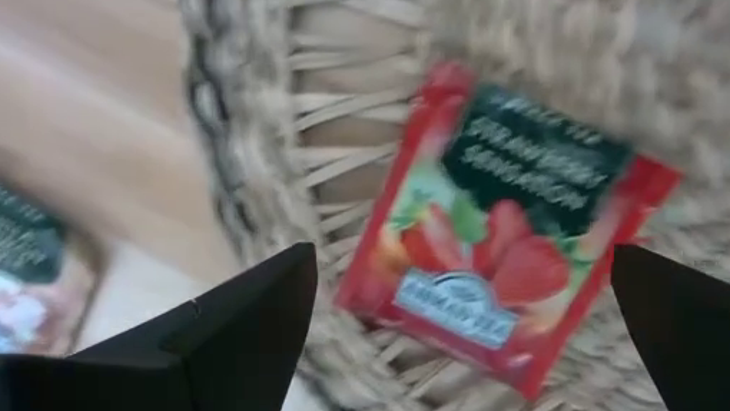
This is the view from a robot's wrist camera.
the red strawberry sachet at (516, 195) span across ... 64 millimetres
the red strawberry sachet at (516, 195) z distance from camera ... 120 millimetres
